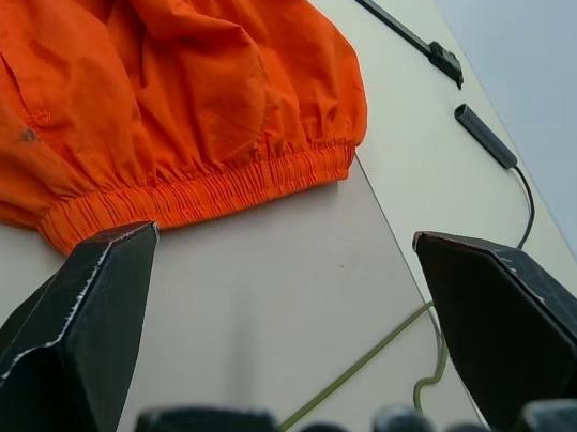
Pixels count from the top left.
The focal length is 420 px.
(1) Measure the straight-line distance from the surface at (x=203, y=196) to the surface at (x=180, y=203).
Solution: About 16 millimetres, straight-line.
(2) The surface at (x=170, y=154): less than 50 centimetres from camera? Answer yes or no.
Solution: yes
